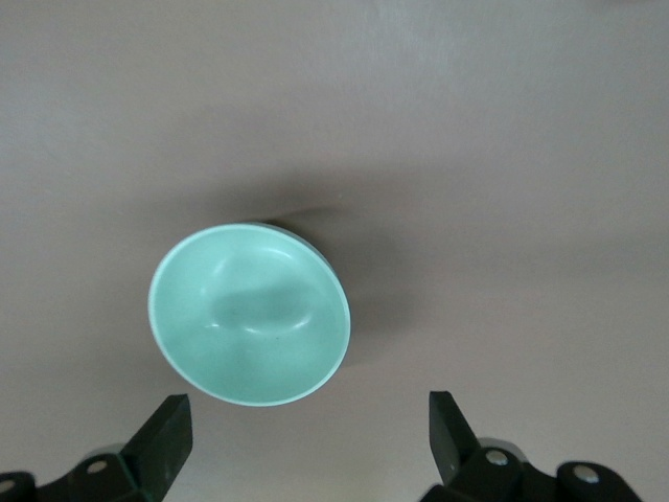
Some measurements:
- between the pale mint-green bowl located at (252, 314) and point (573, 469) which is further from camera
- That would be the pale mint-green bowl located at (252, 314).
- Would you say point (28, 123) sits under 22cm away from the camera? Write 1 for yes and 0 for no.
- 0
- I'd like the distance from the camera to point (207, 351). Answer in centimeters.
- Its depth is about 30.8cm.
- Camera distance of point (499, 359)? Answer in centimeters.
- It's 32.4cm away.
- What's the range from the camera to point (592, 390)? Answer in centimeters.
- Close to 32.7cm.
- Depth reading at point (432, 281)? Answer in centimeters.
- Maybe 30.6cm.
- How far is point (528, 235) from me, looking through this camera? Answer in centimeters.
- Roughly 28.9cm from the viewpoint.
